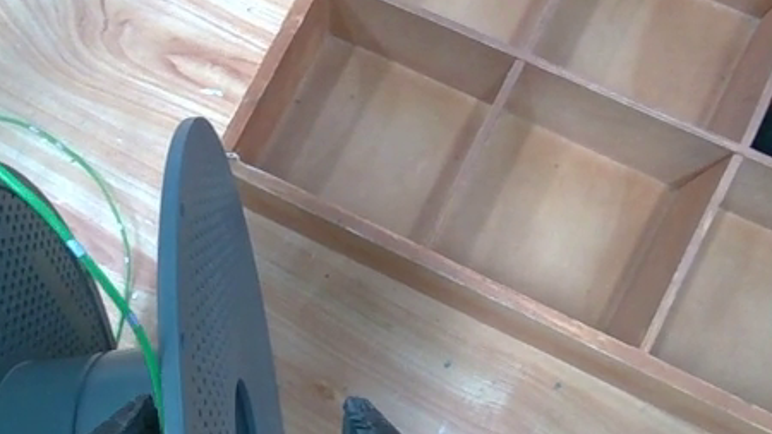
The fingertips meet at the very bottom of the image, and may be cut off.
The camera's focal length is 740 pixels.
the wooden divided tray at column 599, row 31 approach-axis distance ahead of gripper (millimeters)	222
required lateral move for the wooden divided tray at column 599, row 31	right
